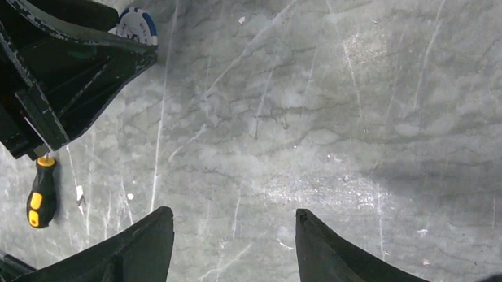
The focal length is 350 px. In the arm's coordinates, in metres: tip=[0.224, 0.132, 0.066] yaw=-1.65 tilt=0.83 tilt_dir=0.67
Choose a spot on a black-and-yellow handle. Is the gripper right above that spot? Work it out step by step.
Black-and-yellow handle: pixel (42, 201)
Spot straight below the gripper: (298, 178)
Gap right in the picture ~ -0.276 m
Gap up in the picture ~ -0.073 m
Picture right, in the arm's axes = (cos(yaw), sin(yaw)) = (cos(-1.65), sin(-1.65)) = (-0.079, -0.997)
Picture up, in the arm's axes = (-sin(yaw), cos(yaw)) = (0.997, -0.079)
Move = gap right * picture right + gap up * picture up = -0.276 * (-0.079, -0.997) + (-0.073) * (0.997, -0.079) = (-0.051, 0.281) m
New position = tip + move = (0.224, 0.132) + (-0.051, 0.281) = (0.173, 0.413) m
Length of the move = sqrt((-0.051)**2 + 0.281**2) = 0.286 m
Lined up (within 0.02 m)? 0.286 >= 0.02, so no
